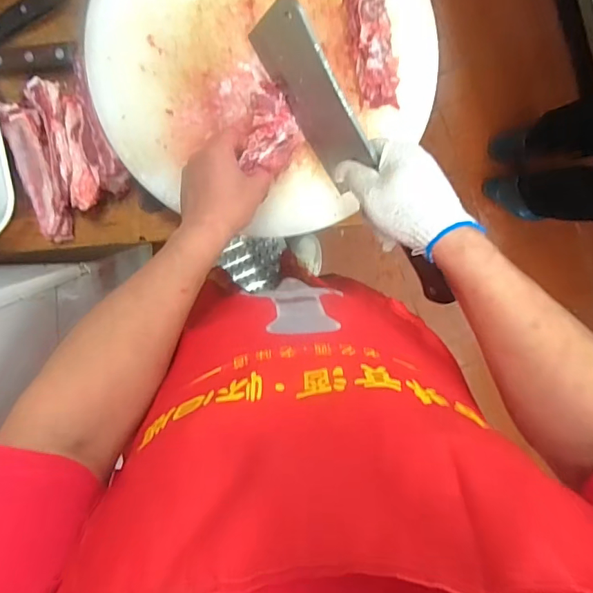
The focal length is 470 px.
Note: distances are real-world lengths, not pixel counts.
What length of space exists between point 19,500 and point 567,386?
387 millimetres

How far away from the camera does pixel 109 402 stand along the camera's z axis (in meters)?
0.35

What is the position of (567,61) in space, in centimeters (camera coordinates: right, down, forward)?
(78.7, -69.2, 139.4)

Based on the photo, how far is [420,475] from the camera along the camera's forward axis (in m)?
0.24

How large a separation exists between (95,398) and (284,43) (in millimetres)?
377

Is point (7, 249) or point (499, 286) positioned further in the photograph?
point (7, 249)

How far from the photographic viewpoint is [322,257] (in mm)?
1451

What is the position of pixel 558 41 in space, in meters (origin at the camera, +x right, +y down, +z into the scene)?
(0.765, -0.752, 1.397)

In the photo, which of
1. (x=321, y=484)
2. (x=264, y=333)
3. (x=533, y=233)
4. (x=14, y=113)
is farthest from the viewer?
(x=533, y=233)

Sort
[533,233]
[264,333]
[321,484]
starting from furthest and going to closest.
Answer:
[533,233] > [264,333] > [321,484]

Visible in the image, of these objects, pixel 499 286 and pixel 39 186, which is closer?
pixel 499 286

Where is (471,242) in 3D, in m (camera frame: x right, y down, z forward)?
(0.147, -0.047, 0.408)

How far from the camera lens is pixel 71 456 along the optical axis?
0.32 metres

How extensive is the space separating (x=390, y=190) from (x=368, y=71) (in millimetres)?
192

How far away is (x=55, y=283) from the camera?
50.6 centimetres

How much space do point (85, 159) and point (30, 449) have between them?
0.39m

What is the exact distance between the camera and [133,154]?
531 millimetres

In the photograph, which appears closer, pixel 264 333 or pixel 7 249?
pixel 264 333

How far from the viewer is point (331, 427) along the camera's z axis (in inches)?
10.97

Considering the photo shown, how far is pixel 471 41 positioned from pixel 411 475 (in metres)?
1.60

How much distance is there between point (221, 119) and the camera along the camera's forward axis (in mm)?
542

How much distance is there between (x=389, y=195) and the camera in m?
0.43

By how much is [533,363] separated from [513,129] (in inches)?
45.00
